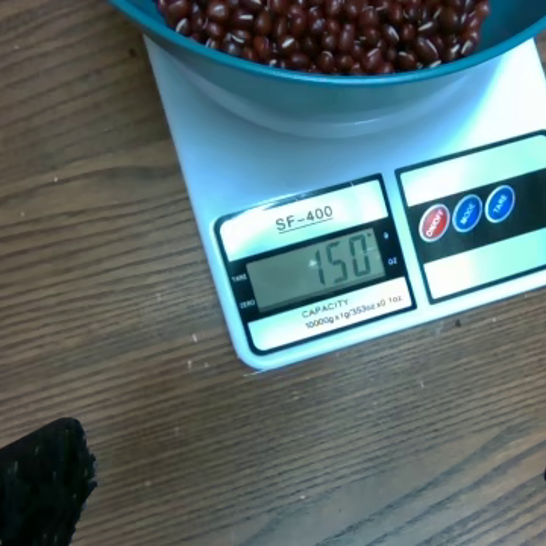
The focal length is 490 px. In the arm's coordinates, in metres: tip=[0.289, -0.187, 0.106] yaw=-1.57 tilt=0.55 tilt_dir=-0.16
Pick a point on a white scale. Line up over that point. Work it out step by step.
White scale: at (385, 222)
Where the gripper would land: (304, 376)
Offset right in the picture: about 0.031 m
Offset up in the picture: about 0.063 m
Picture right, in the arm's axes = (cos(yaw), sin(yaw)) = (cos(-1.57), sin(-1.57)) = (0.001, -1.000)
Picture up, in the arm's axes = (-sin(yaw), cos(yaw)) = (1.000, 0.001)
Move = offset right * picture right + offset up * picture up = 0.031 * (0.001, -1.000) + 0.063 * (1.000, 0.001) = (0.063, -0.031) m
Goal = tip + move = (0.289, -0.187) + (0.063, -0.031) = (0.352, -0.218) m
Length of the move = sqrt(0.063^2 + (-0.031)^2) = 0.070 m
Already lined up (within 0.02 m)? 0.070 >= 0.02, so no
